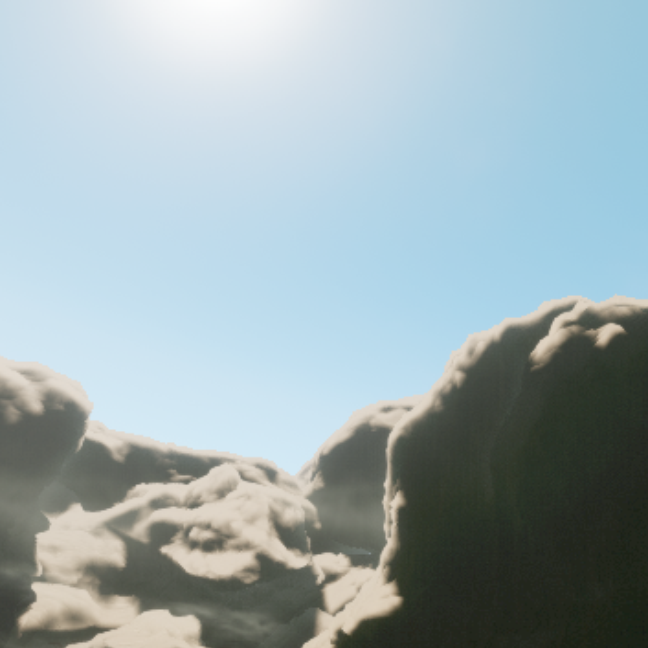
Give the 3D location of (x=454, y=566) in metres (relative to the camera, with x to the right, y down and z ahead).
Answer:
(7.59, 13.91, 31.58)

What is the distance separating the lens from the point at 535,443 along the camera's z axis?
28574 mm

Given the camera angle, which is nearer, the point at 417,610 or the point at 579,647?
the point at 579,647

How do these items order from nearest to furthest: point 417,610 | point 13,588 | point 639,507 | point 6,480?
point 639,507 < point 417,610 < point 13,588 < point 6,480

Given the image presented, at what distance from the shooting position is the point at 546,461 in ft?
94.0

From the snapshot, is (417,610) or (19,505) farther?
(19,505)

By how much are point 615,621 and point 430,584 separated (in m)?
9.96

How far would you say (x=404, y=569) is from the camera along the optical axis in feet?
108

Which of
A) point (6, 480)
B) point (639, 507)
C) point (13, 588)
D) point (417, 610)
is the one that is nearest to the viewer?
point (639, 507)

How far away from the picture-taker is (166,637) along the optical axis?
6732 cm

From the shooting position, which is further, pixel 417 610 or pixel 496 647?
pixel 417 610

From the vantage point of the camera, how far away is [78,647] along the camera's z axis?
6741 centimetres

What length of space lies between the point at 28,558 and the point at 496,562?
65.1 meters

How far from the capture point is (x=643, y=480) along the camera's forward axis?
27.2 metres

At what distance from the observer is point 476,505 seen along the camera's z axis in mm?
32038

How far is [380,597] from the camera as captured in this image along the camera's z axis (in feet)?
105

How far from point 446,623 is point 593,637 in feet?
25.0

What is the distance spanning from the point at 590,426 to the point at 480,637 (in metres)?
13.1

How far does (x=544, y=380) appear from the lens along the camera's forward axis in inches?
1158

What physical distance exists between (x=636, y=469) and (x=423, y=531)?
12.1m

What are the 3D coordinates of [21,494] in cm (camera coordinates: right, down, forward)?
(-3736, 2232, 7963)

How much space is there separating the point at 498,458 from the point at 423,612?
31.3ft

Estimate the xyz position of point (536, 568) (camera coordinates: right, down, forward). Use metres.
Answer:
(12.13, 13.87, 30.59)
